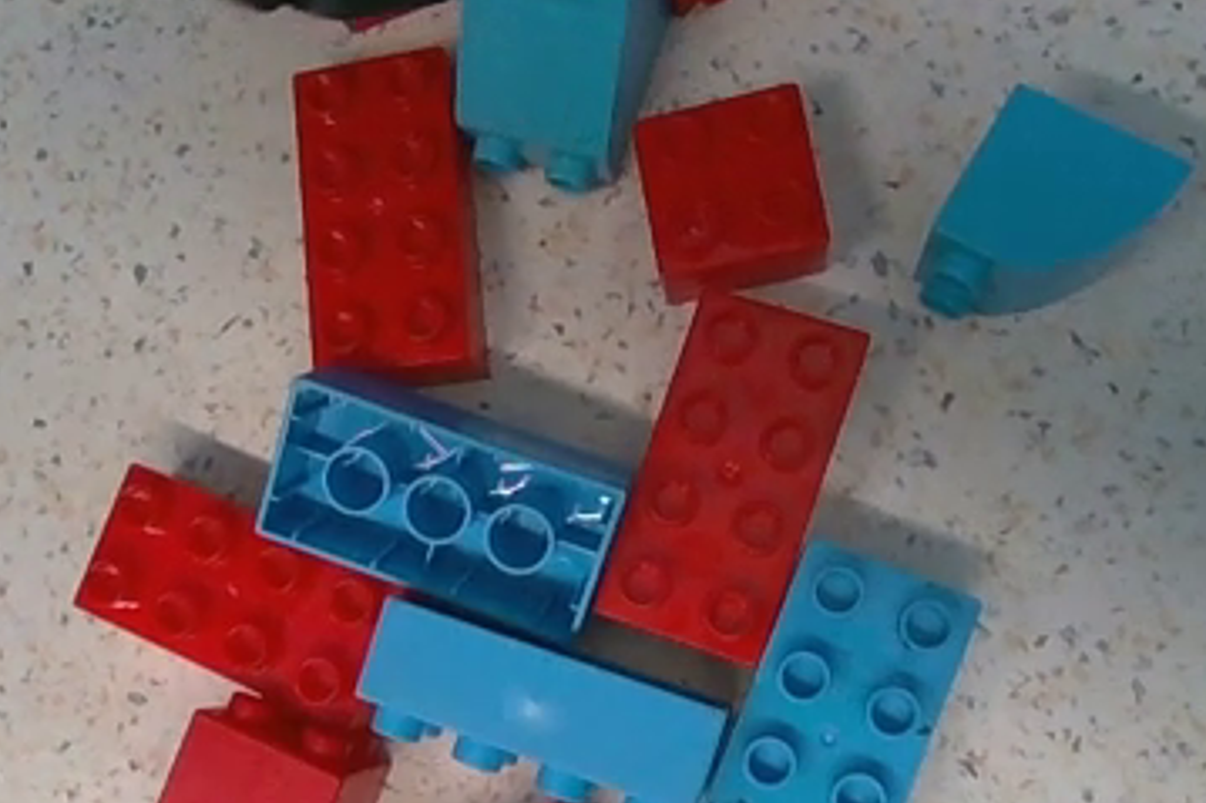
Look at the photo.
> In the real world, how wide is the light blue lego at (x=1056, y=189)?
around 2.7 cm
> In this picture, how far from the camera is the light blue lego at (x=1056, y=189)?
around 21.8 cm
